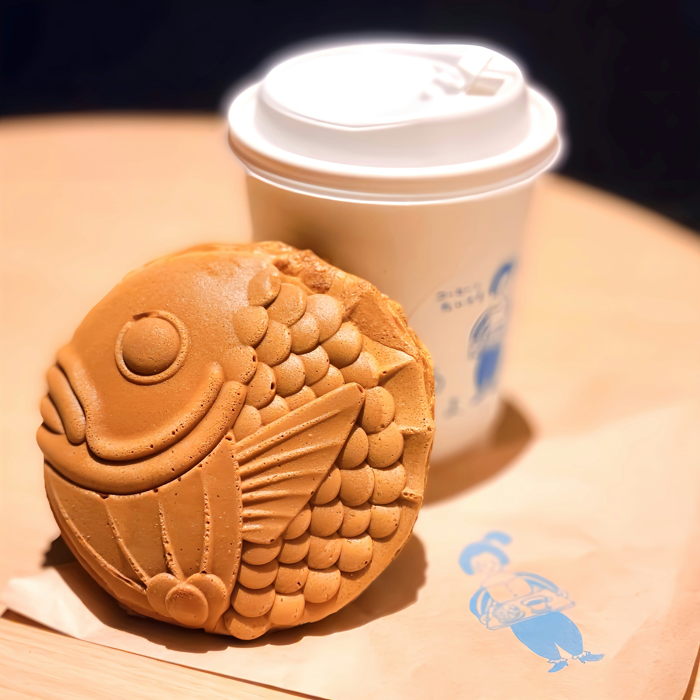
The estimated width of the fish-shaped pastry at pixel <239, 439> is 3.8 inches.
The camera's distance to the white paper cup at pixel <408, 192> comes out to 12.7 inches.
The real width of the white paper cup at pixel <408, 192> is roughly 3.5 inches.
